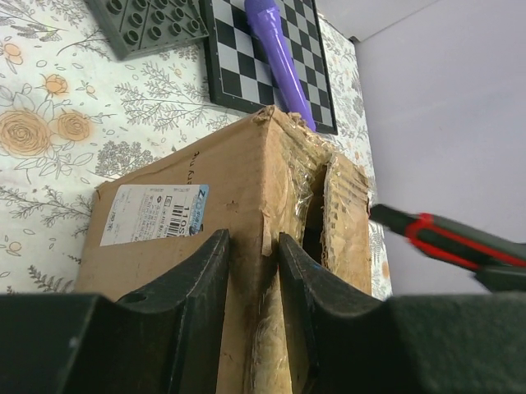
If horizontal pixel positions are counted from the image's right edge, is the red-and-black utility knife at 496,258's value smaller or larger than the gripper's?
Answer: smaller
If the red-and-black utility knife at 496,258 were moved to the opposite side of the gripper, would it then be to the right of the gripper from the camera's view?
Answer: no
